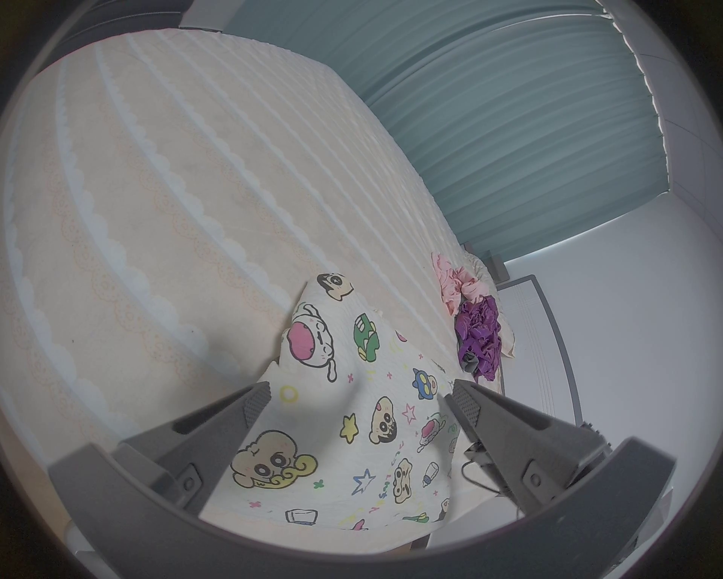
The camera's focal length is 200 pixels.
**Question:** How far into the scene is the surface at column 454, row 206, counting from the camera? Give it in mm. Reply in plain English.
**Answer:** Measured from the camera, the surface at column 454, row 206 is 1419 millimeters away.

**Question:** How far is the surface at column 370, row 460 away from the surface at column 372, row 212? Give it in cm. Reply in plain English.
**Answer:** The vector from the surface at column 370, row 460 to the surface at column 372, row 212 has a length of 38.3 centimeters.

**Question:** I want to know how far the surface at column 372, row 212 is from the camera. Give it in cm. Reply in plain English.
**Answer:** The z-distance from the camera to the surface at column 372, row 212 is 37.4 centimeters.

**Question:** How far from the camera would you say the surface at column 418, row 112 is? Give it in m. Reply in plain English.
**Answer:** From where the picture was taken, the surface at column 418, row 112 is about 1.006 meters away.

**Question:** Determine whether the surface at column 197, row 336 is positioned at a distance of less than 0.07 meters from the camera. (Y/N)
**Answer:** N

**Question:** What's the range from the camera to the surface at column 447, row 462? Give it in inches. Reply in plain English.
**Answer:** The distance between the lens and the surface at column 447, row 462 is 8.1 inches.

